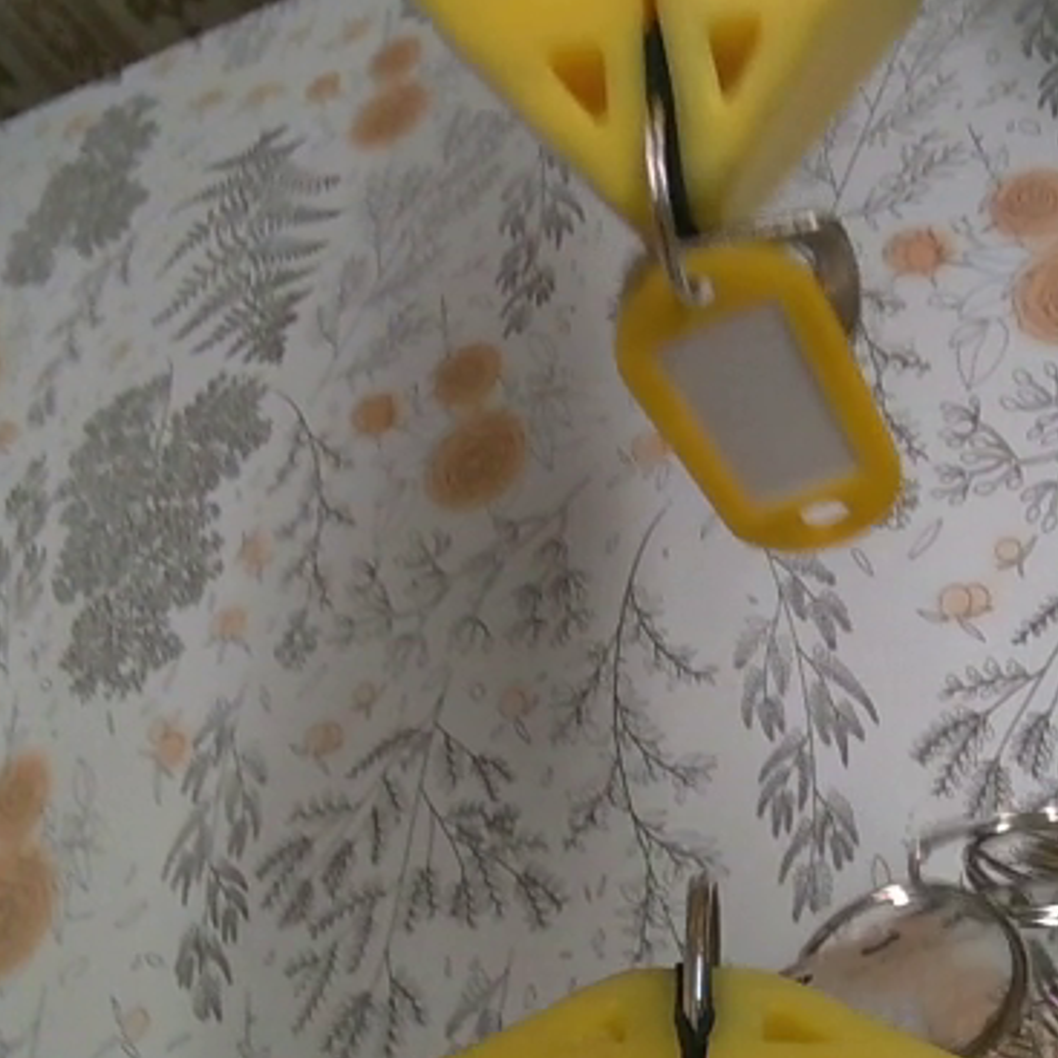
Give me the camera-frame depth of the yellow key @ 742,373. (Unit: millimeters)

That's 112 millimeters.

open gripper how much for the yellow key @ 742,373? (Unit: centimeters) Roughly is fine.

Best guess: 2 centimeters.

